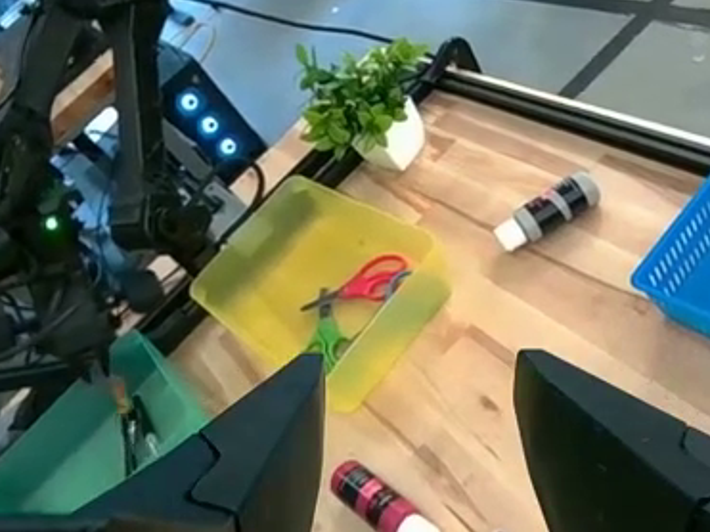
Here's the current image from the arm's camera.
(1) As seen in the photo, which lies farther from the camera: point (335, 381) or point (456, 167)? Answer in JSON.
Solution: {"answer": "point (456, 167)"}
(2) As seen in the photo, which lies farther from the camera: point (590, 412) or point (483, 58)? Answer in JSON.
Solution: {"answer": "point (483, 58)"}
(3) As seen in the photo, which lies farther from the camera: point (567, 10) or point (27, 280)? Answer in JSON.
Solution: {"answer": "point (567, 10)"}
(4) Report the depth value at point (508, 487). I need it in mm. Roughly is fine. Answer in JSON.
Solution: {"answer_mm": 466}
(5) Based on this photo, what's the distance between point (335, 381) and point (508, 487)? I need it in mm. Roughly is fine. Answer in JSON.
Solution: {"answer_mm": 171}
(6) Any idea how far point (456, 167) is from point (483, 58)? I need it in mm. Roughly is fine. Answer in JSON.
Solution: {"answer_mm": 1702}
